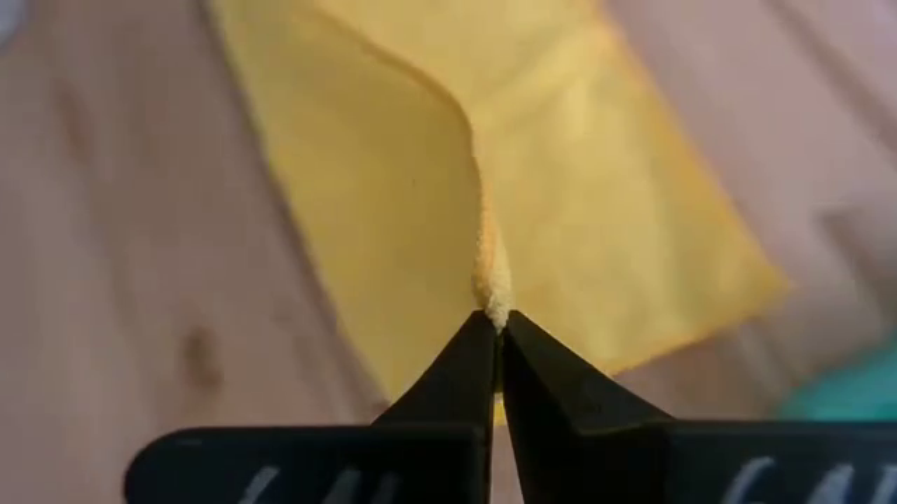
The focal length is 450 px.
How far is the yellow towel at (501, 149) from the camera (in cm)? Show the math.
True size ≈ 19.1 cm
Edge pixels: (305, 236), (650, 85)
Size in the image = √((650 − 305)² + (236 − 85)²) = 377 px
Distance = focal length × true size / size in the image = 450 × 19.1 / 377 = 22.8 cm
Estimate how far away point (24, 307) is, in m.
0.25
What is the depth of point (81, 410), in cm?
23.4
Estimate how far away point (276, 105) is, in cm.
25.5
